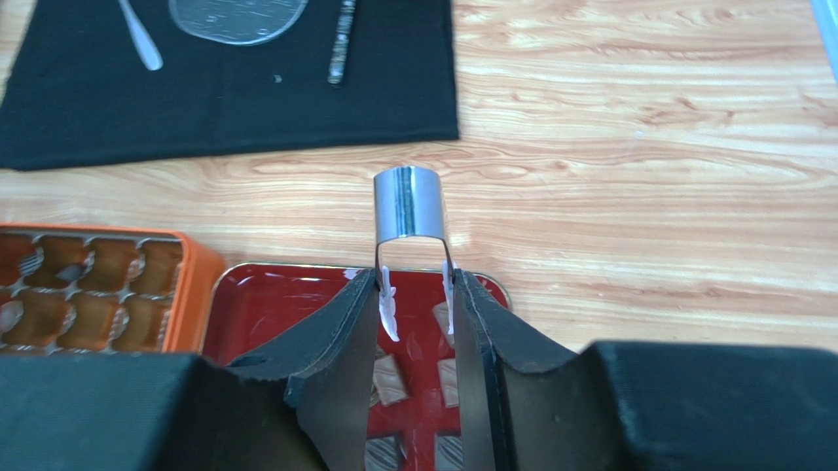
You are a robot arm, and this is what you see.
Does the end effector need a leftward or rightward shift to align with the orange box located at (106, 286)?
left
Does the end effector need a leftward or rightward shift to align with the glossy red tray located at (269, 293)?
left
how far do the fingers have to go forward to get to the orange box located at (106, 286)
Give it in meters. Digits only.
0.10
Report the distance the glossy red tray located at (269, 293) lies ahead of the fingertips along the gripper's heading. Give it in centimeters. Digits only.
10
